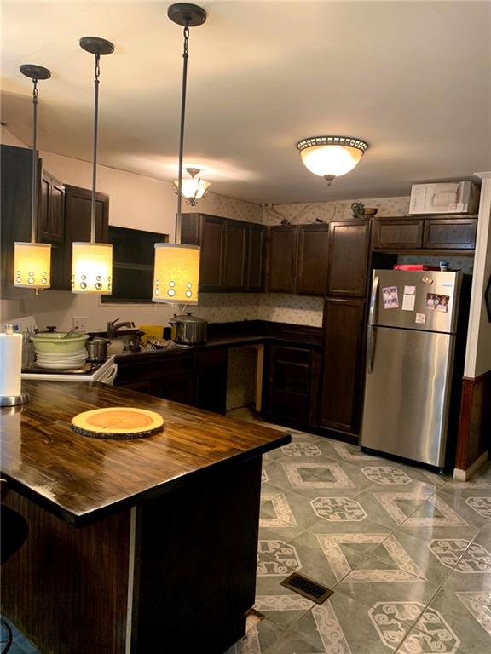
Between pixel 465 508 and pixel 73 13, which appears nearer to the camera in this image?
pixel 73 13

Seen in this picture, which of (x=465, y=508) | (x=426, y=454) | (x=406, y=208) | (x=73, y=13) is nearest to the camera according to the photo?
(x=73, y=13)

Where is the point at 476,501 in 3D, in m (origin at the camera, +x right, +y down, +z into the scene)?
(1.73, 1.31, 3.57)

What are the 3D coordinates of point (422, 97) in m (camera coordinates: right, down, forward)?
(0.85, -1.10, 2.29)

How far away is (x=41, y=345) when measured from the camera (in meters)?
2.87

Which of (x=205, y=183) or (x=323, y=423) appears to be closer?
(x=205, y=183)

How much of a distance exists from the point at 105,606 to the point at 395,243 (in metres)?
3.72

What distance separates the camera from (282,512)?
324cm

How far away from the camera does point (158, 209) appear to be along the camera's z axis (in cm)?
463

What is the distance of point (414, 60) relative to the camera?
1.92 m

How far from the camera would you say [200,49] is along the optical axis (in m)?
1.93

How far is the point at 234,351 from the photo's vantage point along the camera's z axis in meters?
5.59

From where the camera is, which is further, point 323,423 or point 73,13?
point 323,423

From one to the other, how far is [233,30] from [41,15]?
2.32 ft

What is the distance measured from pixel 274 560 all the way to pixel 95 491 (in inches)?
65.3

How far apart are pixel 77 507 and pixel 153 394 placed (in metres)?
2.79

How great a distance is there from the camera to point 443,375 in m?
3.93

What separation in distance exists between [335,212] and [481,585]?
3833 mm

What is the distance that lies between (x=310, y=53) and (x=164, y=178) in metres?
2.87

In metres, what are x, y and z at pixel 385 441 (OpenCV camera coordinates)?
(1.26, 1.03, 4.29)

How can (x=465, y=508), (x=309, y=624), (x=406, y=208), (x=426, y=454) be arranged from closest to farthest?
1. (x=309, y=624)
2. (x=465, y=508)
3. (x=426, y=454)
4. (x=406, y=208)

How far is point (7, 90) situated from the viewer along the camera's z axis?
8.14 ft

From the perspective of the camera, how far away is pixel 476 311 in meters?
3.85
